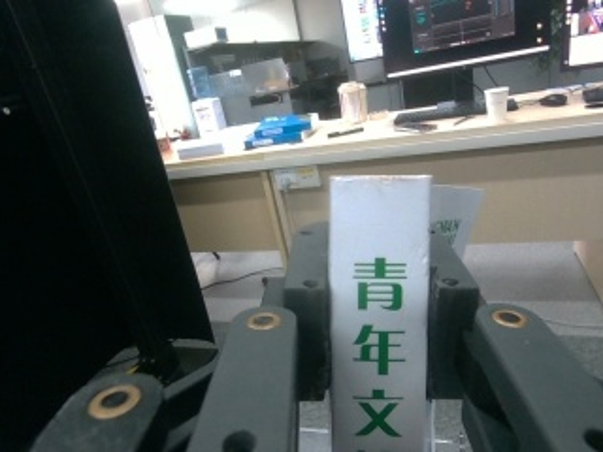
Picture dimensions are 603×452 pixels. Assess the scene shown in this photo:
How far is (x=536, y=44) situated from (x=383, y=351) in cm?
172.4

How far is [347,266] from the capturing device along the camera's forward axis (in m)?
0.08

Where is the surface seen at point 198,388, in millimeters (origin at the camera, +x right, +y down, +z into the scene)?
(-17, 27, 68)

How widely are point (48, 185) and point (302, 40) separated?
3250 millimetres

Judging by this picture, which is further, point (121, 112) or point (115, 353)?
point (115, 353)

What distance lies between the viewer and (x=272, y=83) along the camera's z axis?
15.319 feet

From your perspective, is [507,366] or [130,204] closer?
[507,366]

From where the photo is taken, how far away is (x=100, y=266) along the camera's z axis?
1.48m

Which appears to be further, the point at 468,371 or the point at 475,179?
the point at 475,179

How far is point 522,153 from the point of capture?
3.989ft

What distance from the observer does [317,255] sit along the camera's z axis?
0.315ft

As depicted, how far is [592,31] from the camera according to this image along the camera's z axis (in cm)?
133.3

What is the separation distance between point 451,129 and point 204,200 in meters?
0.99

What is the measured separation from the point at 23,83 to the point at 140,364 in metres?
1.01

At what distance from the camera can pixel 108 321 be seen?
153.2 cm

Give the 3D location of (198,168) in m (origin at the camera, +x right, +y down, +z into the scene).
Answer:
(-0.398, -0.225, 1.633)

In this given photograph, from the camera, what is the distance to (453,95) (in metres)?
1.67

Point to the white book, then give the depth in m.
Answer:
(377, 321), 0.084 m
